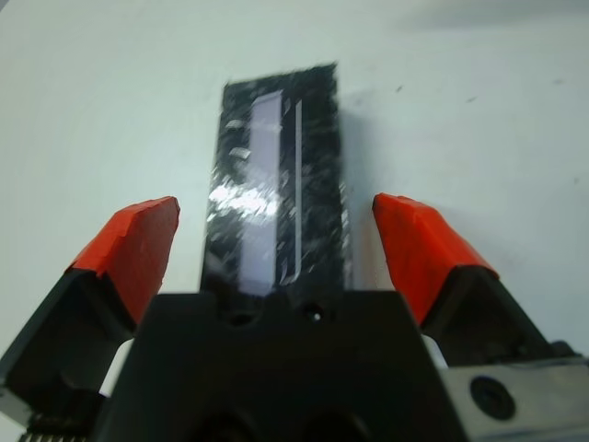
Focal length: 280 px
Camera-to-pixel (401, 110) range? Answer in a sentence. The z-distance from the camera to pixel (401, 110) is 13.4 centimeters.
Checking: how far is pixel (14, 280) from my camera right now? Answer in a sentence. Pixel (14, 280) has a depth from the camera of 16.3 centimeters.
Does pixel (169, 178) appear deeper in the image than pixel (539, 164)? Yes.
Which one is closer up, pixel (51, 45) or pixel (39, 177)? Answer in a sentence. Comparing pixel (51, 45) with pixel (39, 177), the nearer to the camera is pixel (39, 177).
What's the spatial distance between pixel (51, 45) and pixel (56, 69)? Answer in a sentence. The Euclidean distance from pixel (51, 45) to pixel (56, 69) measures 5.0 centimeters.
